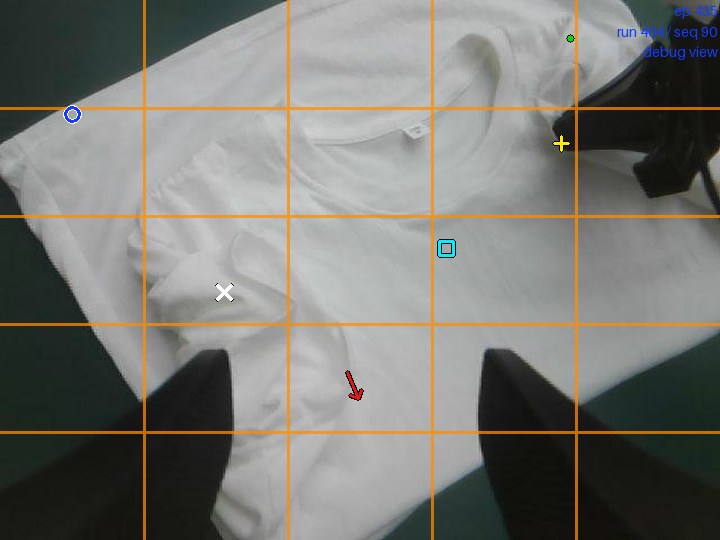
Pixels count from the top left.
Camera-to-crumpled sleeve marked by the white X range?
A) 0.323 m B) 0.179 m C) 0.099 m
A
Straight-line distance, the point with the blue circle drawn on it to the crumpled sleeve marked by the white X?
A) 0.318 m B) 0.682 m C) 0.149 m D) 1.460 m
C
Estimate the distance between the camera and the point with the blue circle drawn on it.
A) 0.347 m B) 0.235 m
A
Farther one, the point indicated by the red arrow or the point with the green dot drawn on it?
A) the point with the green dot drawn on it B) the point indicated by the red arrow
A
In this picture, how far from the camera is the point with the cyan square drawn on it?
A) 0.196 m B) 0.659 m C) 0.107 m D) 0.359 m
D
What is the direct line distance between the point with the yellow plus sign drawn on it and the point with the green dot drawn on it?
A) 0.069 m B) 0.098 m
B
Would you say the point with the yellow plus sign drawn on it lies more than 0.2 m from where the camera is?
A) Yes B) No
A
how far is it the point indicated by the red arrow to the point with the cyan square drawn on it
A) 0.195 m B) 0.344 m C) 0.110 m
C
